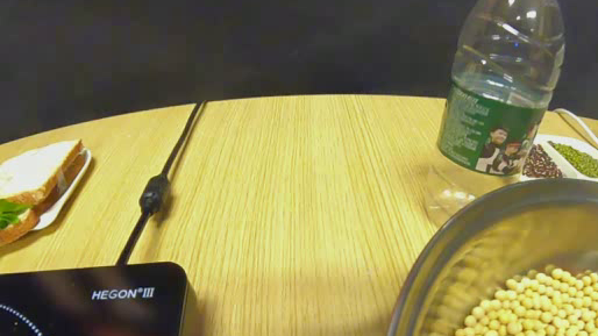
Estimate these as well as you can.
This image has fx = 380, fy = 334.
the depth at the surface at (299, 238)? 24.7 centimeters
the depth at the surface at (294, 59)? 45.3 centimeters
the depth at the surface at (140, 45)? 42.8 centimeters
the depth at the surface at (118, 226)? 26.3 centimeters
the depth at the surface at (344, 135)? 37.2 centimeters
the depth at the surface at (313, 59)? 45.3 centimeters
